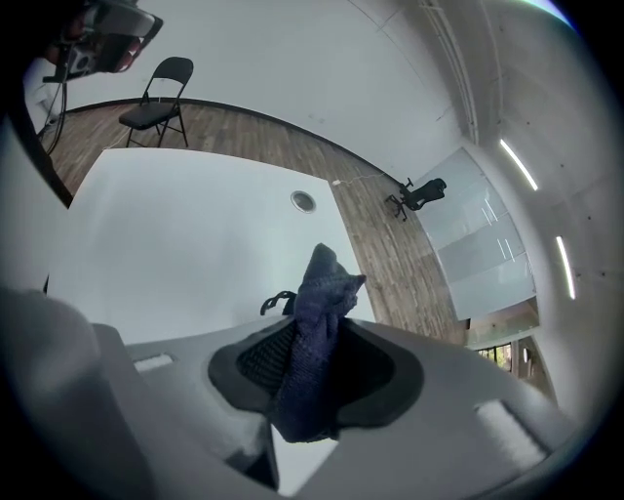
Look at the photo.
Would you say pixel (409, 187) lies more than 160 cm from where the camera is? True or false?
True.
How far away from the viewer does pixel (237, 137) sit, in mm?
1380 mm.
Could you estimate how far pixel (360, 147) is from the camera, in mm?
2639 mm.
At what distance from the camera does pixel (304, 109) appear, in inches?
70.6 in.
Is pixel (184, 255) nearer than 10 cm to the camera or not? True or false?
False.
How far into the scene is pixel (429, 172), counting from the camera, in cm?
331.7 cm.
